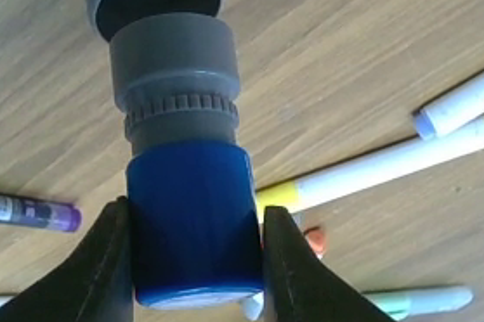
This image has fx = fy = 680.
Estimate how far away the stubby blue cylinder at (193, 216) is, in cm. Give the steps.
Actual span ≈ 3.2 cm
Endpoints: (189, 142), (199, 305)
Apparent span = √((199 − 189)² + (305 − 142)²) = 163 px
Depth = focal length × actual span ÷ apparent span = 680 × 3.2 ÷ 163 = 13.3 cm
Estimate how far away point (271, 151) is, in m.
0.27
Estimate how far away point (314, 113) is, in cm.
25.2
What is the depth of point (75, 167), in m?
0.23
